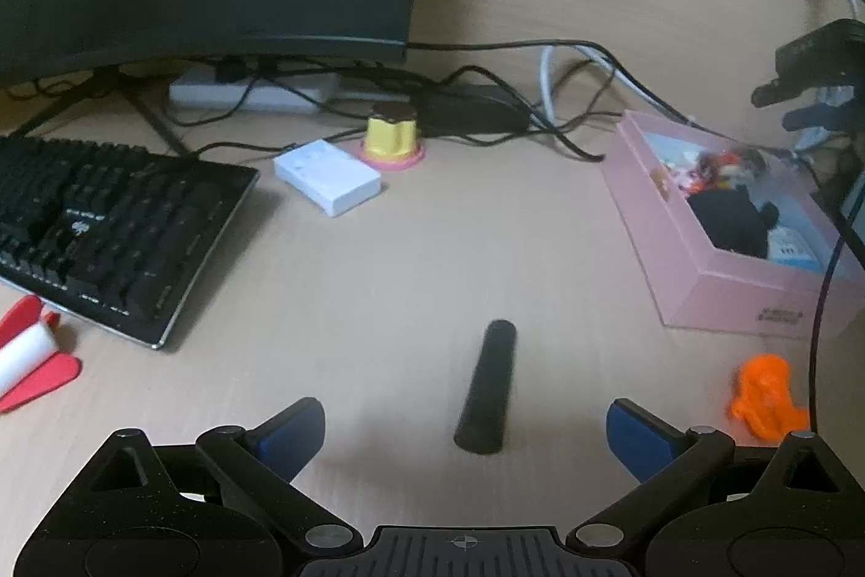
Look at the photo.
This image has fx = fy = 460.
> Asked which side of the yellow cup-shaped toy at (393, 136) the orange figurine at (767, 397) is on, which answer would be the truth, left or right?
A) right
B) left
A
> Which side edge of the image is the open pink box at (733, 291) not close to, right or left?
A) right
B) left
B
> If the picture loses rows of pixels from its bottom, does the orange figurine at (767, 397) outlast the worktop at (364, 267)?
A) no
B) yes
A
